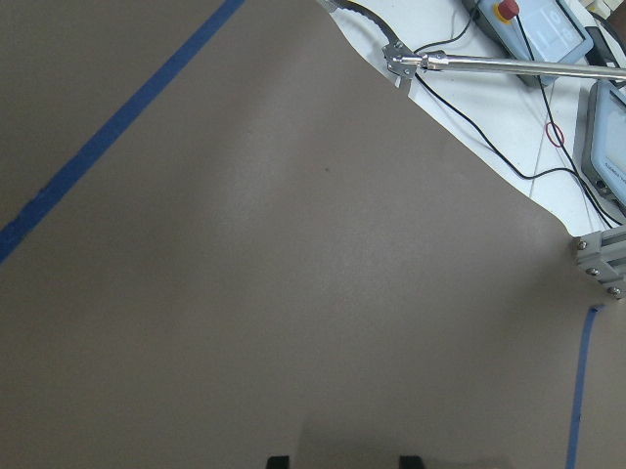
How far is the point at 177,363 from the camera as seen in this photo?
0.235 meters

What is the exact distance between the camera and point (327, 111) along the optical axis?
33.9 centimetres

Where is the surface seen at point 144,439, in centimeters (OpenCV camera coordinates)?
(-8.1, 9.7, 21.7)

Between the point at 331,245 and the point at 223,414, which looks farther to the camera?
the point at 331,245

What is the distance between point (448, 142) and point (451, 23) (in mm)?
345

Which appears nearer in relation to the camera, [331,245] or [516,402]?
[331,245]

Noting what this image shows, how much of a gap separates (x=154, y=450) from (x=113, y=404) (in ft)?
0.097

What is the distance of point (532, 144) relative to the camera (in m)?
0.655

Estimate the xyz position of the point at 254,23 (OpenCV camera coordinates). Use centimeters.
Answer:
(-4.3, -15.5, 33.1)

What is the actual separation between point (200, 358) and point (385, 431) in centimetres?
12.5

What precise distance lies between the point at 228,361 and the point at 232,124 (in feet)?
0.488

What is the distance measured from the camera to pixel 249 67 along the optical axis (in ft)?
1.039

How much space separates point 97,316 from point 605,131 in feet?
2.544

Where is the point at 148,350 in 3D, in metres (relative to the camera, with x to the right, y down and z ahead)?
(-0.084, 0.057, 0.231)

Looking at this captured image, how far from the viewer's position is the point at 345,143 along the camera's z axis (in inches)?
13.29

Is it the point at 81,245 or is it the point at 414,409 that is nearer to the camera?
the point at 81,245

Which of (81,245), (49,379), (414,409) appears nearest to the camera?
(49,379)

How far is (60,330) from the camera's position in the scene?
0.215 meters

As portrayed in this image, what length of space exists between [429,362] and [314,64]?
0.234m

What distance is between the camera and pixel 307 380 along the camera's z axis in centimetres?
26.6

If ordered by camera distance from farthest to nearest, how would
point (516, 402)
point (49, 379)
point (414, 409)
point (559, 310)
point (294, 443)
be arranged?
point (559, 310) > point (516, 402) > point (414, 409) > point (294, 443) > point (49, 379)

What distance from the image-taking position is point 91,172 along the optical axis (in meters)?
0.244

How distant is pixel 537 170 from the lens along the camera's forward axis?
63.9 cm
